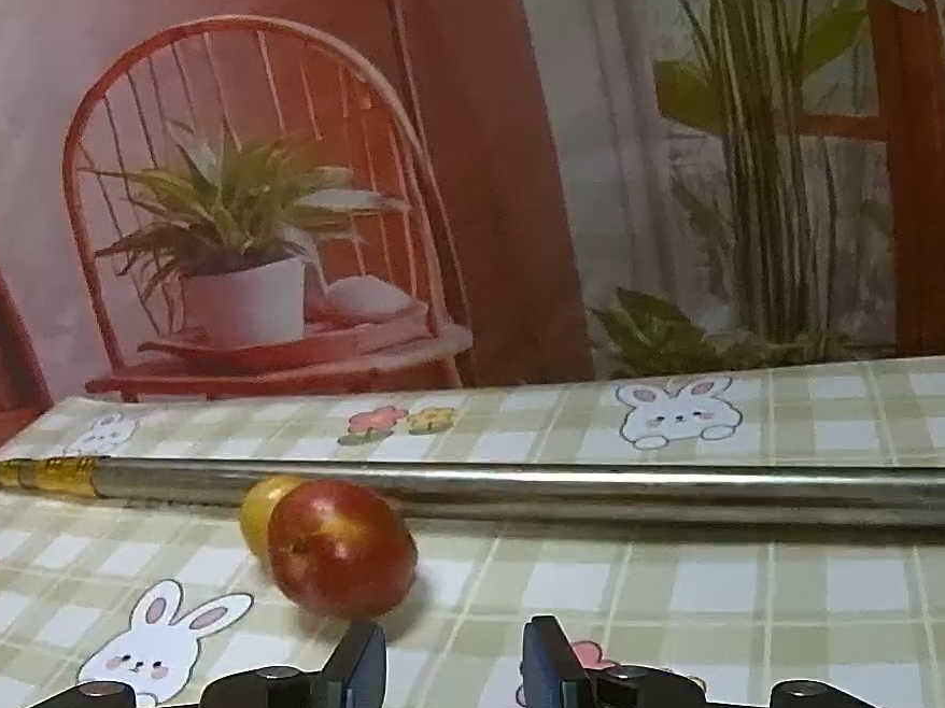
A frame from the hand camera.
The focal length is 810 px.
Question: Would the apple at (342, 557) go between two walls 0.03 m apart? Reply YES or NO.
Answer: NO

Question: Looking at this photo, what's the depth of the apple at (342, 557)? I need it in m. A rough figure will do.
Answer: 0.35

